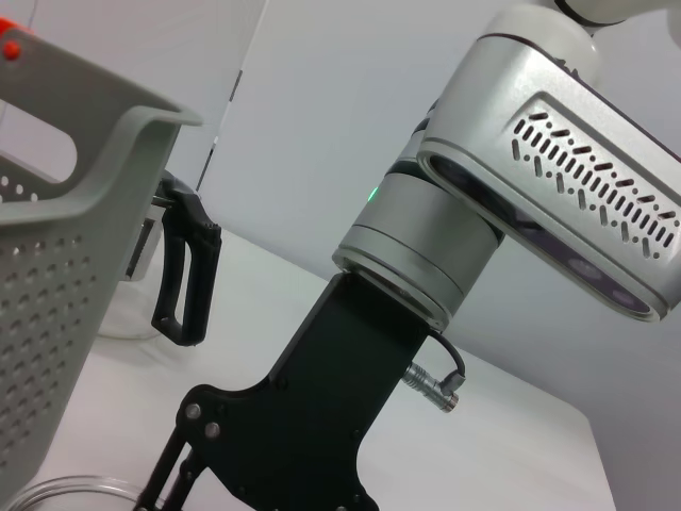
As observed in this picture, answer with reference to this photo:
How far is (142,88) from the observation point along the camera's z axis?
0.986 feet

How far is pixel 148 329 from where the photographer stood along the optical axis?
503 mm

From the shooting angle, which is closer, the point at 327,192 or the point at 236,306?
the point at 236,306

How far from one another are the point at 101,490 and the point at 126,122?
7.69 inches

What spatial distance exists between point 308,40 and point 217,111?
0.146m

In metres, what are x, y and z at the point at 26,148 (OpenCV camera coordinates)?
(-0.263, -0.096, 0.561)

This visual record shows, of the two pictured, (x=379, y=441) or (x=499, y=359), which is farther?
(x=499, y=359)

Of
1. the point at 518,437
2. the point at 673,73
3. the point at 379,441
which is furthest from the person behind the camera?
the point at 673,73

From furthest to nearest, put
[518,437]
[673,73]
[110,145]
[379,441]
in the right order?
[673,73] → [518,437] → [379,441] → [110,145]

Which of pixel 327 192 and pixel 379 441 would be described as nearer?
pixel 379 441

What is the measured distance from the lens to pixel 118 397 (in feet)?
1.336

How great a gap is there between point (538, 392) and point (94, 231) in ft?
2.179

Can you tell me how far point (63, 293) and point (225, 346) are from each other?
0.299 m

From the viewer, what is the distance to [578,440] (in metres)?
0.690

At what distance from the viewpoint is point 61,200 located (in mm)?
215

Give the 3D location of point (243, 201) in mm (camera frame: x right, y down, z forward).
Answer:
(-123, -80, 882)

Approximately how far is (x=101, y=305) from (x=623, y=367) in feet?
2.278

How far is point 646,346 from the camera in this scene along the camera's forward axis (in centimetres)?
78.5

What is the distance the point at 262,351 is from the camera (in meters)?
0.560

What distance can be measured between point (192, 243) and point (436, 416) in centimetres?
28.1

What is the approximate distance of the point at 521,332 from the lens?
2.696 ft

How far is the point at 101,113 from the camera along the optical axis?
1.014ft

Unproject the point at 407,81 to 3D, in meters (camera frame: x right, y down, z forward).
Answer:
(0.091, -0.221, 0.805)
